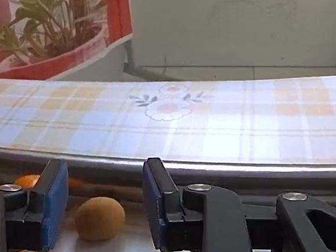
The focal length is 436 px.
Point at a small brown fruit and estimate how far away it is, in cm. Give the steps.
Pixel: (99, 218)
Edges: (74, 219), (125, 219)
Apparent size = 125 − 74 = 51 px
True size ≈ 3.0 cm
Distance from the camera = focal length × true size / apparent size = 436 × 3.0 / 51 = 25.6 cm
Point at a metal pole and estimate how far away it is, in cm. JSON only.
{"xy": [241, 172], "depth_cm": 23.8}
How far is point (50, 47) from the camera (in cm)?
107.1
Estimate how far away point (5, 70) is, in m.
1.01
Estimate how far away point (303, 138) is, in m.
0.30
